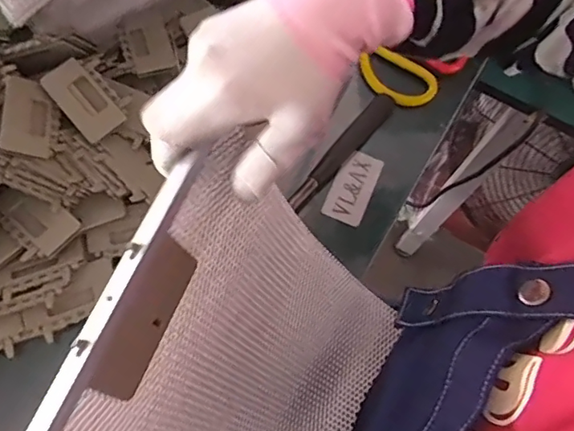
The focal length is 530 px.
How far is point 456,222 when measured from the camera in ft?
3.52

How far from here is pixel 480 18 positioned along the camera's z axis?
299 mm

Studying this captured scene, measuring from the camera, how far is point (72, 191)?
480 millimetres

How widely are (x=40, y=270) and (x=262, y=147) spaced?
0.931 feet

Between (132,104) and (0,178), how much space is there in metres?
0.14

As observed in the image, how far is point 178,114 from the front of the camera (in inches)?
10.79

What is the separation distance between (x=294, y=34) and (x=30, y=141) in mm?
300

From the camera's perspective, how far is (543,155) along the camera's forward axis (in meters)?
0.89

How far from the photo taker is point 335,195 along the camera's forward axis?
0.53 meters

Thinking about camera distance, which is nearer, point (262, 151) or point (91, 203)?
point (262, 151)

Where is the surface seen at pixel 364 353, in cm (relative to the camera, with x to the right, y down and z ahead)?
(7.4, 13.2, 50.7)

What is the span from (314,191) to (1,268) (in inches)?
11.75

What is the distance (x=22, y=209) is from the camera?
1.564ft

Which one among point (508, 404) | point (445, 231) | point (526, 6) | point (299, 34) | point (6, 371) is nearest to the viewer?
point (508, 404)

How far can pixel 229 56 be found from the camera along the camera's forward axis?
271mm

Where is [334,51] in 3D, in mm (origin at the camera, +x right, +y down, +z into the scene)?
(25, -87, 281)

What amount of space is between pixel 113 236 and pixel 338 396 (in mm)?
260

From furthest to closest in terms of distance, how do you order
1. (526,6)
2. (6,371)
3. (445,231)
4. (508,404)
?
1. (445,231)
2. (6,371)
3. (526,6)
4. (508,404)

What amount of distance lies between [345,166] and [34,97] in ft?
1.02

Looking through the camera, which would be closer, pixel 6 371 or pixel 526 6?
pixel 526 6

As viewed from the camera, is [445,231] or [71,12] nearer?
[71,12]

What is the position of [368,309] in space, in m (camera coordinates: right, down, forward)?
(0.078, 0.090, 0.506)

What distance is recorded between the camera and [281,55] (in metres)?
0.28
